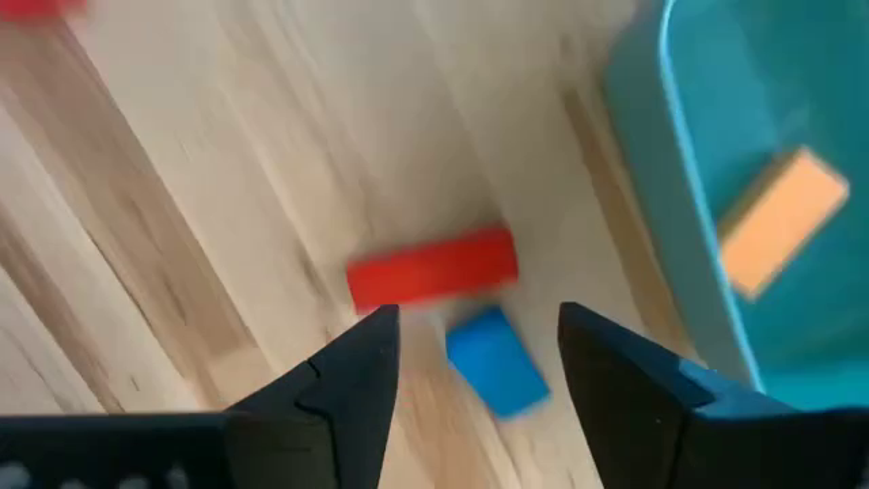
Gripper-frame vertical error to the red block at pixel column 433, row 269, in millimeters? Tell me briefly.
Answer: Go 22 millimeters down.
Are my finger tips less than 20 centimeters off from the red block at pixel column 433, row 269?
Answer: Yes.
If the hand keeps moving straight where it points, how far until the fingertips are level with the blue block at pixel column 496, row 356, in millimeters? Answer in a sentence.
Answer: Moving straight along its axis, the tool tip reaches the level of the blue block at pixel column 496, row 356 after 76 millimeters.
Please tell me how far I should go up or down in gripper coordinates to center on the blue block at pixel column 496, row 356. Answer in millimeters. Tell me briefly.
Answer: Go 62 millimeters down.
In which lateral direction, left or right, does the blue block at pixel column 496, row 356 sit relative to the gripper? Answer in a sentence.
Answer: Relative to the gripper, the blue block at pixel column 496, row 356 is on the right.
